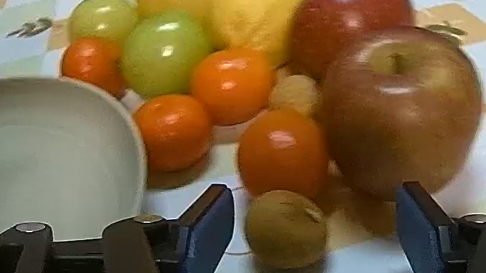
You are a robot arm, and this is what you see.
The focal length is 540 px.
the orange @ x=173, y=125 depth: 220 millimetres.
closer to viewer the small pale knobbly fruit @ x=285, y=226 vs the red apple @ x=365, y=3: The small pale knobbly fruit.
the small pale knobbly fruit @ x=285, y=226 breadth: 27 millimetres.
